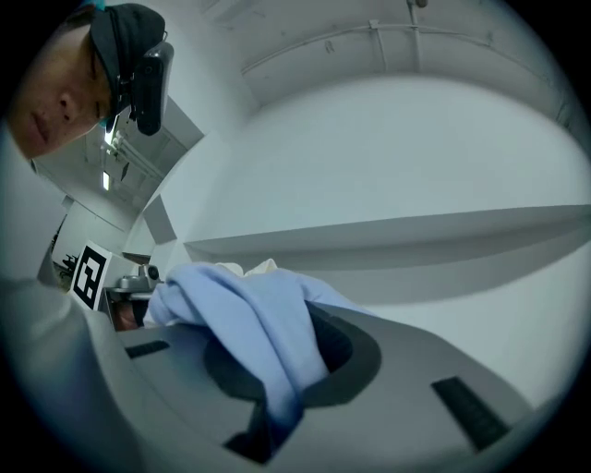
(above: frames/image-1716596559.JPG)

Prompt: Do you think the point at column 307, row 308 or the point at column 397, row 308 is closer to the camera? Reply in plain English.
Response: The point at column 307, row 308, by the look of it.

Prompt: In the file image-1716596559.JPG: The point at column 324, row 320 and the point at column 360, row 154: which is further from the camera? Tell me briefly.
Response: It would be the point at column 360, row 154.

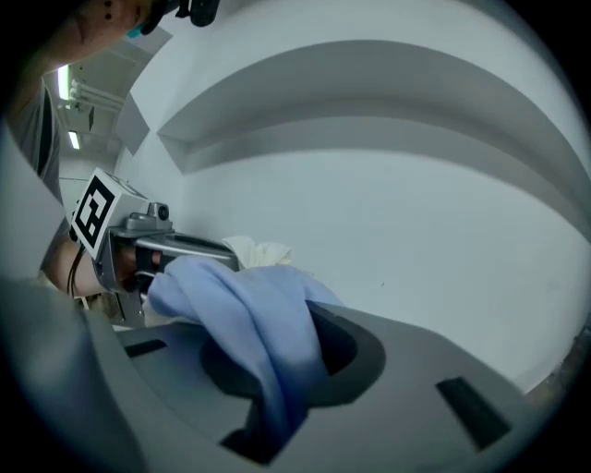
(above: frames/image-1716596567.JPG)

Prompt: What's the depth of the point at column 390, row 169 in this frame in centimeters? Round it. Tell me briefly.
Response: Close to 24cm.

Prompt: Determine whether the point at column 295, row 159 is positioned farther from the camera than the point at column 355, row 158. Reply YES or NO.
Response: YES

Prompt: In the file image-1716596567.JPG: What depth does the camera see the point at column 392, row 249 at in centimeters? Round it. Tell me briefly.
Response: The point at column 392, row 249 sits about 25cm away.

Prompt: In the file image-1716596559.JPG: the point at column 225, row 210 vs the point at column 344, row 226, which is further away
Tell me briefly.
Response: Looks like the point at column 225, row 210.

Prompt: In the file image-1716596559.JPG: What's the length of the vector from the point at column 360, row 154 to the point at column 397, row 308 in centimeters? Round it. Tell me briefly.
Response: Approximately 40cm.

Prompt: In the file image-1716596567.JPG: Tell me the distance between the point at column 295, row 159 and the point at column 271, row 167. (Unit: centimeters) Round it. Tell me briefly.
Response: I'd say 6cm.

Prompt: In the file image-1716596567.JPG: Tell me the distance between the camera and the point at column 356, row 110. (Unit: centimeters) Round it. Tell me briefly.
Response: It's about 25cm away.

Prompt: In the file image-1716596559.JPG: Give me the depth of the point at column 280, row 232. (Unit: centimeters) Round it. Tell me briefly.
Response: Roughly 32cm from the viewpoint.

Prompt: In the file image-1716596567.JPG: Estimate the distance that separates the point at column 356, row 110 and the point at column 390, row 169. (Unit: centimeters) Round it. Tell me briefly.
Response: The distance is about 17cm.

